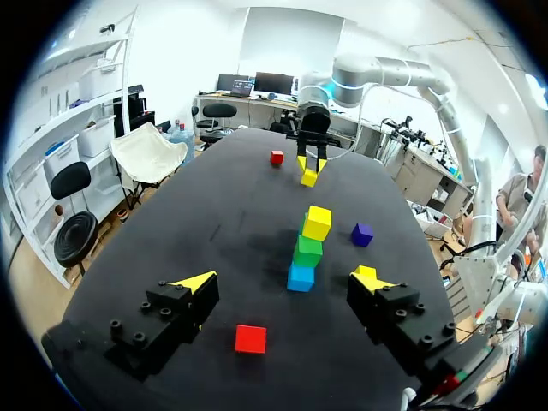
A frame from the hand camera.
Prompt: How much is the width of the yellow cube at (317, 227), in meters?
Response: 0.031 m.

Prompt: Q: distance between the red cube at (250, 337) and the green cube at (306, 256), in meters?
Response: 0.119 m.

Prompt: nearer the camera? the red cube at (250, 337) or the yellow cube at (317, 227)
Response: The red cube.

